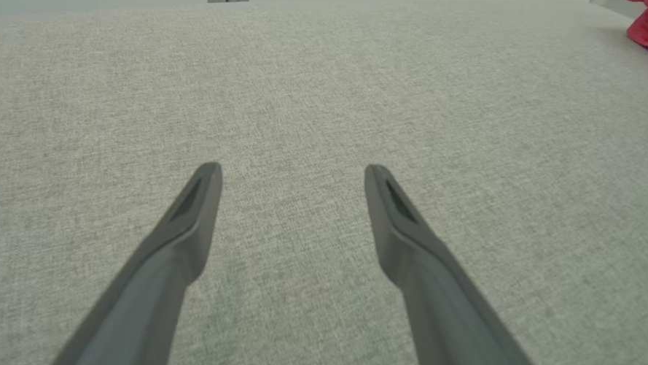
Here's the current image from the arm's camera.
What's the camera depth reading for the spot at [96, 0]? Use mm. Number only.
510
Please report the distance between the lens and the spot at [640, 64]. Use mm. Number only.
346
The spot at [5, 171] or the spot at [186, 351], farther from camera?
spot at [5, 171]
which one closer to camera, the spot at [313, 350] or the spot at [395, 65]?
spot at [313, 350]
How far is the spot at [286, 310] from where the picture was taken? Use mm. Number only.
128
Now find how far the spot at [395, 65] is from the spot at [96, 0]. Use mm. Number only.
531
